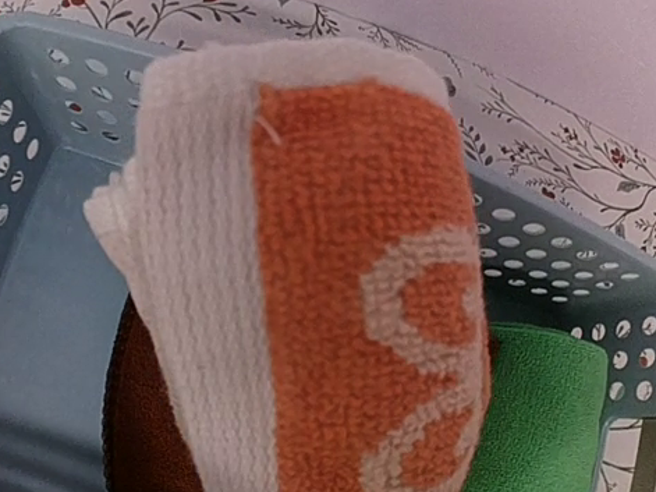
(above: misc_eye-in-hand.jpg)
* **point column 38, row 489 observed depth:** 15.3 cm
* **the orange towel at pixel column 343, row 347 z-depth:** 5.5 cm
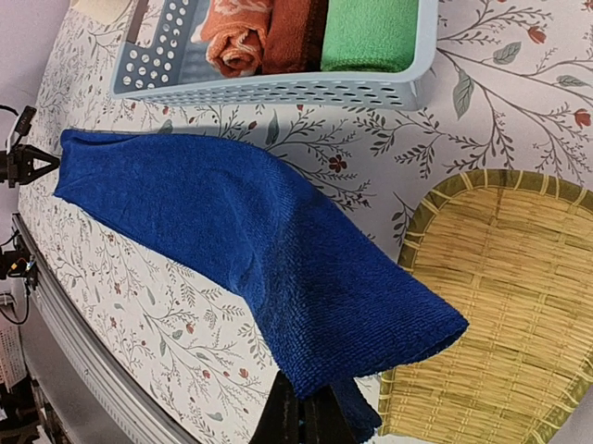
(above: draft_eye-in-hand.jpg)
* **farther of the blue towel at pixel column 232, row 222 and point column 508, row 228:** the blue towel at pixel column 232, row 222
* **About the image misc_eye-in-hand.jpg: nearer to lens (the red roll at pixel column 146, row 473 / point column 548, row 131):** the red roll at pixel column 146, row 473
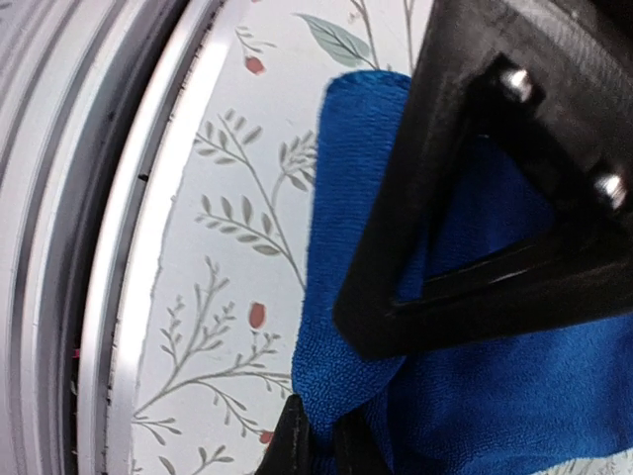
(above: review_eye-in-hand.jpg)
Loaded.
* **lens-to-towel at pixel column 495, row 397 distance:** 10.4 cm
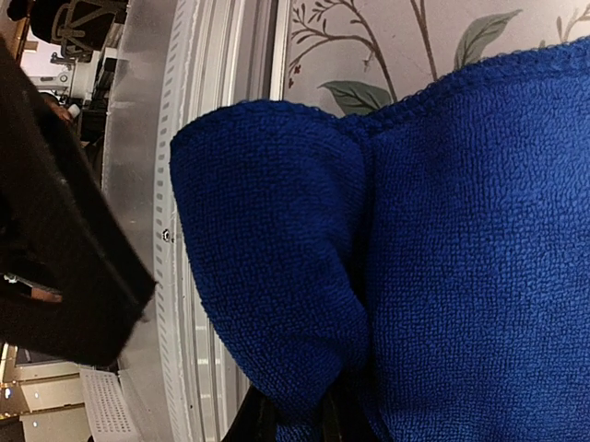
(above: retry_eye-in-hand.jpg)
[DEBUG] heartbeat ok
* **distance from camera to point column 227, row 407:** 18.7 cm
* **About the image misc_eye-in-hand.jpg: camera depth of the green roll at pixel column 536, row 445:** 15.4 cm
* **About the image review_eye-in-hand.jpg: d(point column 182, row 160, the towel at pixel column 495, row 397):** 14.2 cm
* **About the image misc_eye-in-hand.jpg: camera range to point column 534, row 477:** 15.0 cm
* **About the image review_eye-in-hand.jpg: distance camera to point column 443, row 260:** 9.8 cm
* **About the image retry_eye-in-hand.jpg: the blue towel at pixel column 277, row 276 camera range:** 6.6 cm
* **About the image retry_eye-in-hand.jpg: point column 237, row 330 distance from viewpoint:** 6.7 cm
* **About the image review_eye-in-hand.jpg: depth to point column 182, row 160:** 10.8 cm
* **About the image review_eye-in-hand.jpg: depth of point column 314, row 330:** 8.7 cm
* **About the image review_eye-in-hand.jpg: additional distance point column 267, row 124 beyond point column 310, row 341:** 2.3 cm
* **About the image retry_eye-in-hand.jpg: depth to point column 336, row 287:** 7.1 cm
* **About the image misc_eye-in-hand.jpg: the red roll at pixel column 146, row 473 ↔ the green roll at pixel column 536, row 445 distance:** 14.7 cm
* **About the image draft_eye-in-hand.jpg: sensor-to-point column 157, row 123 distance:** 34.7 cm
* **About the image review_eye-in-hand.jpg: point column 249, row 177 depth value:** 10.8 cm
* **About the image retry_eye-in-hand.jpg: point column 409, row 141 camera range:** 7.9 cm
